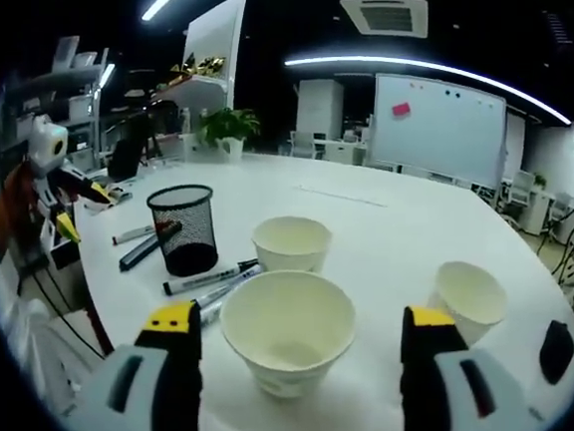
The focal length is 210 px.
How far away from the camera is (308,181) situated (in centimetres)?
71.5

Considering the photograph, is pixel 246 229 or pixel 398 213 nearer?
pixel 246 229

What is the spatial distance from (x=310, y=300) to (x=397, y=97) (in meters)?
1.348

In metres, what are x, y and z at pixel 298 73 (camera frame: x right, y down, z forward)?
(0.249, -3.910, 4.827)

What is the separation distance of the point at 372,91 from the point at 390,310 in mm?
6112

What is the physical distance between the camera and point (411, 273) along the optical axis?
0.818 feet

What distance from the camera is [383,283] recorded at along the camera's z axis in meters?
0.235

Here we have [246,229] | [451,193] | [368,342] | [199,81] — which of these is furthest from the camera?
[199,81]

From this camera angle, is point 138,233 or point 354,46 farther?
point 354,46

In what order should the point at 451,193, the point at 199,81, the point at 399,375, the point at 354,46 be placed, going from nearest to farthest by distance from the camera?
1. the point at 399,375
2. the point at 451,193
3. the point at 199,81
4. the point at 354,46

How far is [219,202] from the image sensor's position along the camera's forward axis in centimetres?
50.3

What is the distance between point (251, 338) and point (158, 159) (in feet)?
3.855

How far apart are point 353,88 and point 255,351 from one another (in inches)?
249.05

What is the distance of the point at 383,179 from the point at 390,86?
2.330 ft

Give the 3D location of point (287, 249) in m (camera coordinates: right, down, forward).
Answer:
(0.000, 0.036, 0.220)

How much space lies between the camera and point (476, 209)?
51.4 cm

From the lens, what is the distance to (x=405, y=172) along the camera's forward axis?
265.4 cm

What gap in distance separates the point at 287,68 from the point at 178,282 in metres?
5.818

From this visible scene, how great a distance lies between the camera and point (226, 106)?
1260mm

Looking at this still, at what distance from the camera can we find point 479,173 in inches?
33.03

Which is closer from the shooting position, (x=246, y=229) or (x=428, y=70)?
(x=246, y=229)

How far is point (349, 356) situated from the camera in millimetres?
147

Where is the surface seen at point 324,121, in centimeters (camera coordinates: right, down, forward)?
(99.2, -256.7, 524.5)
